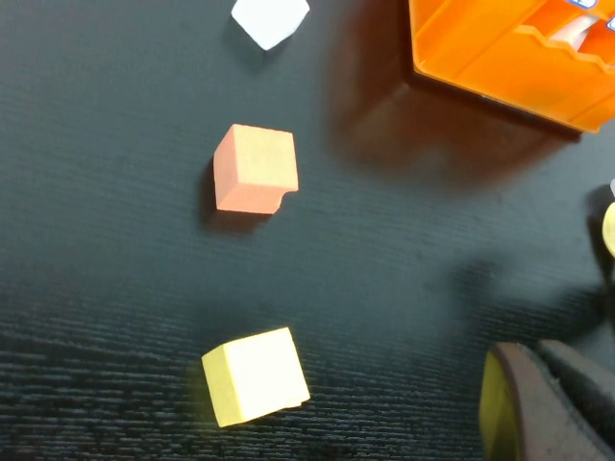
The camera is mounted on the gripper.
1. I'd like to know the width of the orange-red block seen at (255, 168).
roughly 5.2 cm
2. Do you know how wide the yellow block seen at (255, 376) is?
roughly 4.9 cm
